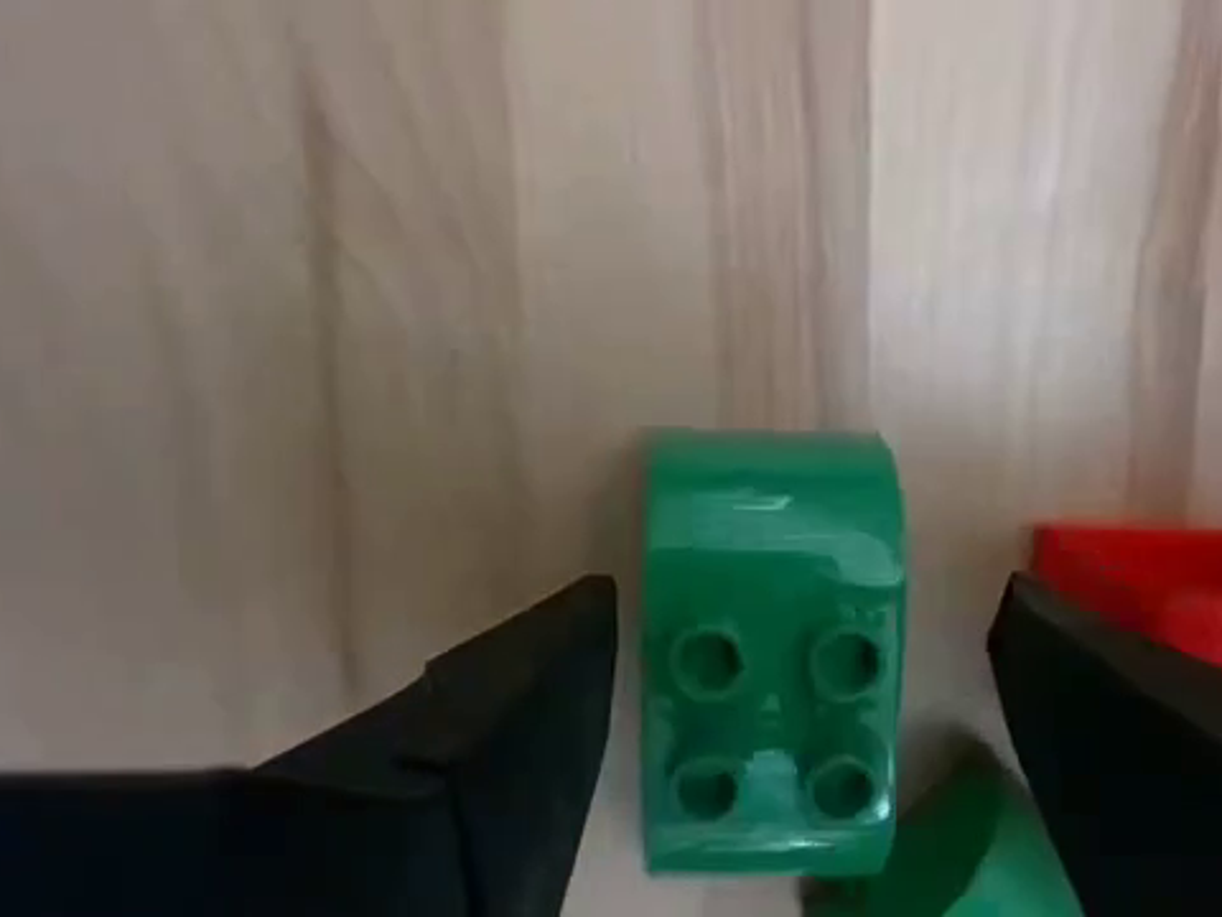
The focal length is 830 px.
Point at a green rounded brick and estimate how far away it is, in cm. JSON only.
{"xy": [772, 648], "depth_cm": 9.3}
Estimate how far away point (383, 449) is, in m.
0.110
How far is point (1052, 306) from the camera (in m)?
0.112
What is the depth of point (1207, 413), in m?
0.116
